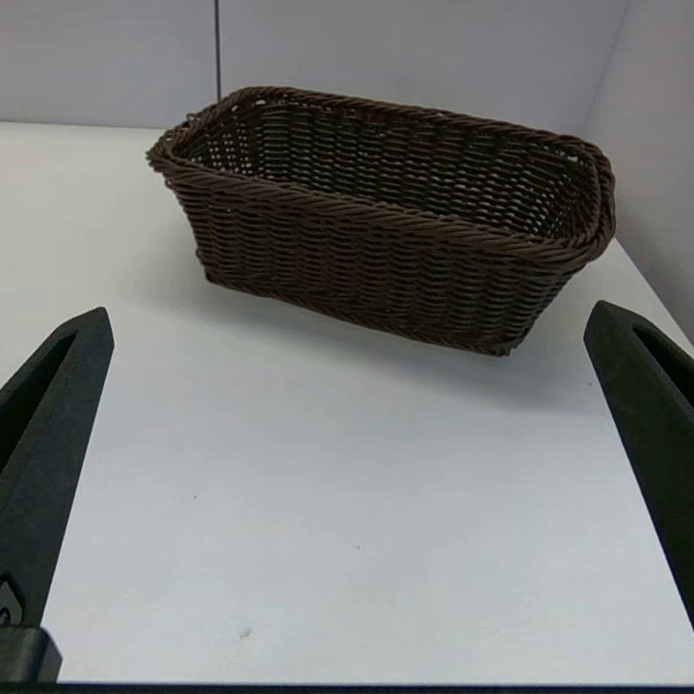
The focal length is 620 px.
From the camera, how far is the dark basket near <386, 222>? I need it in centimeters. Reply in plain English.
Roughly 34.9 centimetres.
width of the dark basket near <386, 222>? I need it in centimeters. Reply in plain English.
I'd estimate 26.0 centimetres.
